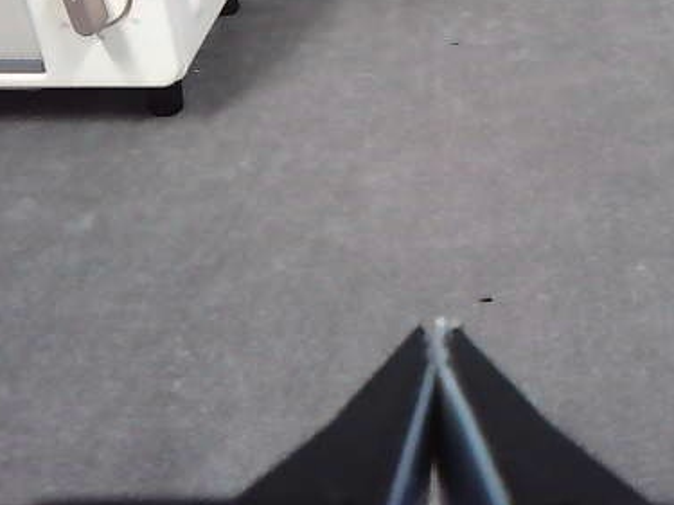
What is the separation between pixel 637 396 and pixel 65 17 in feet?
0.99

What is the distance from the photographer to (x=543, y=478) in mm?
83

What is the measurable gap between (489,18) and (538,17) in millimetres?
34

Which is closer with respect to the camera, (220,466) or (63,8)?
(220,466)

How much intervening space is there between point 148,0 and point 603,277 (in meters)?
0.24

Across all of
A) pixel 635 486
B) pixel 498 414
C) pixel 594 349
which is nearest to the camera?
pixel 498 414

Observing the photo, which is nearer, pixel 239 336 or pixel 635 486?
pixel 635 486

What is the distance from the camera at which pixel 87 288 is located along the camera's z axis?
336mm

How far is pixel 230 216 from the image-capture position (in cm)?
36.8

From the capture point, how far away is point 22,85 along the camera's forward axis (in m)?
0.42

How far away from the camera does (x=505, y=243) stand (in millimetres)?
340

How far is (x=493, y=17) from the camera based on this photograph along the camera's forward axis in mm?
537

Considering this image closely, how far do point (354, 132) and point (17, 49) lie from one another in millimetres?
165

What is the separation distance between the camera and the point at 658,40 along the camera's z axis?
0.49 m

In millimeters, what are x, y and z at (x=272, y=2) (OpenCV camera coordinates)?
(-46, -178, 574)

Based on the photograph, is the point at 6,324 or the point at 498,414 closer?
the point at 498,414

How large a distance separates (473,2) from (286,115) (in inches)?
7.95

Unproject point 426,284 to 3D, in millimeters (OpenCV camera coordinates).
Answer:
(36, 13, 323)

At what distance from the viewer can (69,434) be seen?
0.916ft

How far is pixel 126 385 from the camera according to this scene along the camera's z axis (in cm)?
29.4

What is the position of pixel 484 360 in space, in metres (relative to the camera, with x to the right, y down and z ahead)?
(0.020, 0.015, 0.112)

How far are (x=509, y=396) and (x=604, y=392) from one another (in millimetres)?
186

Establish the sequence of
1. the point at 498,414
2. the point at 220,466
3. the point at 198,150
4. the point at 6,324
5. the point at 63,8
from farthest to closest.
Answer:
the point at 198,150
the point at 63,8
the point at 6,324
the point at 220,466
the point at 498,414
